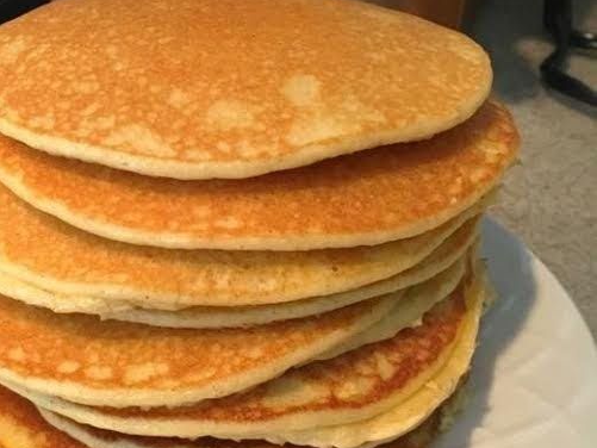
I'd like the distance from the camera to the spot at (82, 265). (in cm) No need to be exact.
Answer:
Approx. 41 cm.
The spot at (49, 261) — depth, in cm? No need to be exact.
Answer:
Approx. 41 cm.
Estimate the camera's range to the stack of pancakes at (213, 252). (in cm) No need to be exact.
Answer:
Approx. 40 cm.
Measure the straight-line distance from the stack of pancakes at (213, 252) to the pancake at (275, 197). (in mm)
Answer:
Approx. 23 mm.
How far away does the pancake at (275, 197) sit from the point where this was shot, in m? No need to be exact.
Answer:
Approx. 0.40 m.
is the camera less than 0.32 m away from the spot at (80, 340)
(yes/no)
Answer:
No.
